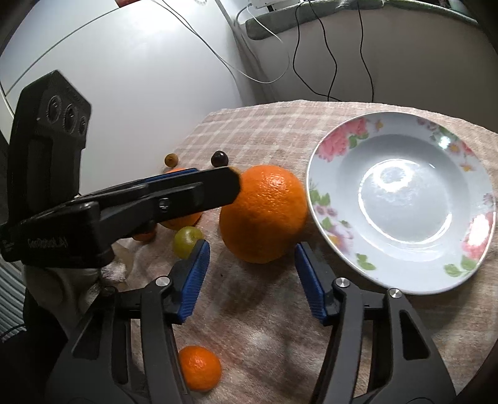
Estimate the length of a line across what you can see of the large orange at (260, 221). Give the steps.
True span ≈ 6.7 cm
Edges: (240, 259), (289, 171)
Span in the image = √((289 − 240)² + (259 − 171)²) = 101 px
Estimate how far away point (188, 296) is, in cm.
7.4
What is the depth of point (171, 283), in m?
0.073
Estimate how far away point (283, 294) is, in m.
0.125
